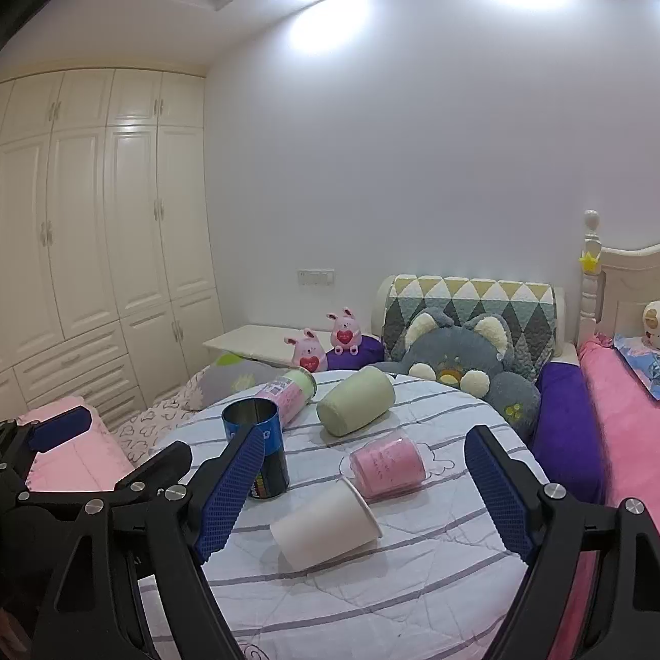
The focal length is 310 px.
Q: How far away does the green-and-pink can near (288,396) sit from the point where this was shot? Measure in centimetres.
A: about 45.1 centimetres
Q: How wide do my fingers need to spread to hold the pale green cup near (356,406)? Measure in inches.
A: about 2.9 inches
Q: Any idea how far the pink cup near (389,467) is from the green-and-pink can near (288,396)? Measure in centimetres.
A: about 20.8 centimetres
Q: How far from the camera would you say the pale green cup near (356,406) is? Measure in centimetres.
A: about 42.5 centimetres
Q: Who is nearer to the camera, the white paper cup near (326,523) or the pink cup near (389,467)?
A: the white paper cup
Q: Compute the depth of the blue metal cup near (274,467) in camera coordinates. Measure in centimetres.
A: about 31.4 centimetres
